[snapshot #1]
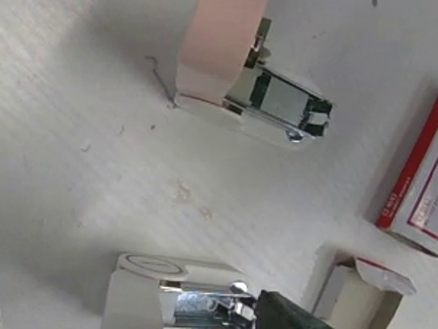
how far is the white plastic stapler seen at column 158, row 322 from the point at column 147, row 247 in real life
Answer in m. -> about 0.072 m
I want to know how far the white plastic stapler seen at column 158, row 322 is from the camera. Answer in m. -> about 0.140 m
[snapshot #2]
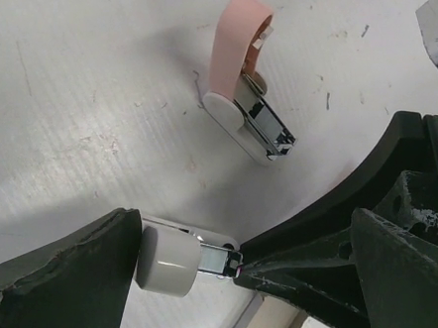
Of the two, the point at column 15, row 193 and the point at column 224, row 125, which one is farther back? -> the point at column 224, row 125
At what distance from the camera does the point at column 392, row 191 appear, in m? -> about 0.141 m
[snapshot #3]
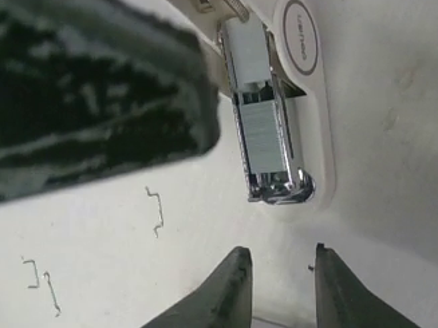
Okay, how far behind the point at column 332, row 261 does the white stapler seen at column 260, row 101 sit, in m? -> about 0.025 m
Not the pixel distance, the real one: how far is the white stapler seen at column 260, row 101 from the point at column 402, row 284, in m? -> about 0.068 m
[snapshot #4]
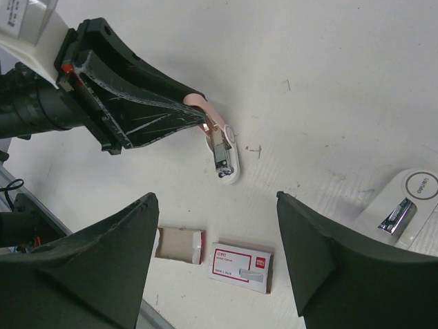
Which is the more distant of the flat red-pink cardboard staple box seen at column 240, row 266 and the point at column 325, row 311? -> the flat red-pink cardboard staple box seen at column 240, row 266
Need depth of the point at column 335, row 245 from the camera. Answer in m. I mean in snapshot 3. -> about 0.159 m
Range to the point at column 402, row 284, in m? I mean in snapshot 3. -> about 0.147 m
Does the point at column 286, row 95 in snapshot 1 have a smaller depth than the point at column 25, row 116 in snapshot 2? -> nope
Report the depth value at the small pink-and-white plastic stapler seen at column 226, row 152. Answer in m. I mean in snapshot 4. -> about 0.292 m
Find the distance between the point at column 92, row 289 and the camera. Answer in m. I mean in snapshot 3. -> about 0.226 m
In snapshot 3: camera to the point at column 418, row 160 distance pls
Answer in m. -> about 0.142 m
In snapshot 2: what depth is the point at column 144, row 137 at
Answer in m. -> about 0.202 m
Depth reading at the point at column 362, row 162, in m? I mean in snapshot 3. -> about 0.152 m
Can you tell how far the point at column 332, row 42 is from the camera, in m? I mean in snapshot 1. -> about 0.240 m
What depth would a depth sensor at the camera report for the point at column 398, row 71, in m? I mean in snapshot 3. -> about 0.144 m
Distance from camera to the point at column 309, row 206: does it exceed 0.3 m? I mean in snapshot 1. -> nope
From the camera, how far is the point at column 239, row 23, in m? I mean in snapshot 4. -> about 0.338 m
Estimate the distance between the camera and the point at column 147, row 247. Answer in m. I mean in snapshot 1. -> about 0.210 m
